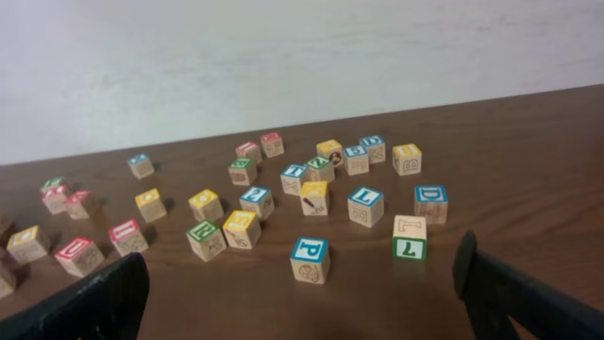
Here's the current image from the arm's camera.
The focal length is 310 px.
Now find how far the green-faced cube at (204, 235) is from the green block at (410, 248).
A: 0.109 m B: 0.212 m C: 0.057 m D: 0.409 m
B: 0.212 m
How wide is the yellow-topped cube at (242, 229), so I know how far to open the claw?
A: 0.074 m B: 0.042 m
B: 0.042 m
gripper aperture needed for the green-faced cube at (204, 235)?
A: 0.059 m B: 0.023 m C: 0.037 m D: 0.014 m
C: 0.037 m
